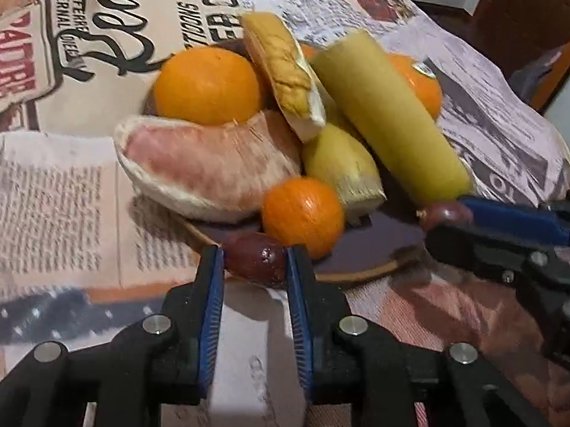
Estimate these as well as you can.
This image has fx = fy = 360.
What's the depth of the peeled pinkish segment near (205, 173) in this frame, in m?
Close to 0.151 m.

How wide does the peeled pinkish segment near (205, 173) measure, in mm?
Just about 41 mm.

